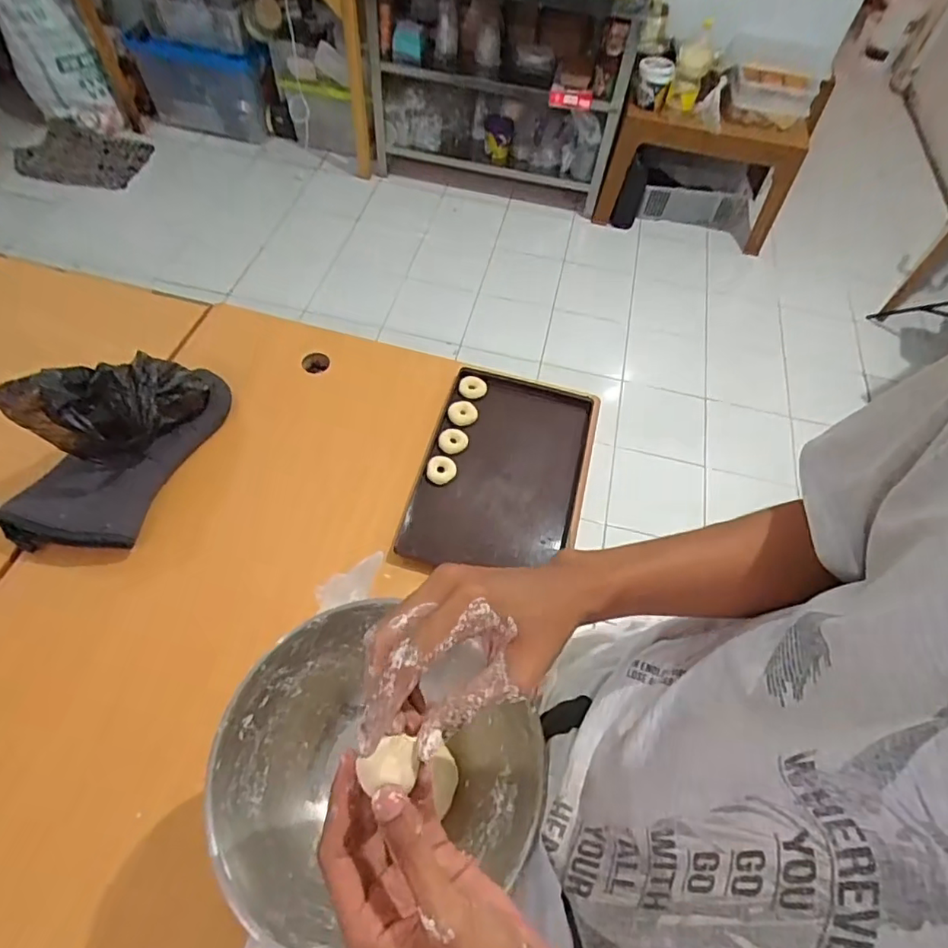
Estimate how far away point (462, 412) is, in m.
0.93
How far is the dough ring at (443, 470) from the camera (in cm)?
88.7
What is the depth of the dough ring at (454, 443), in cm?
91.7
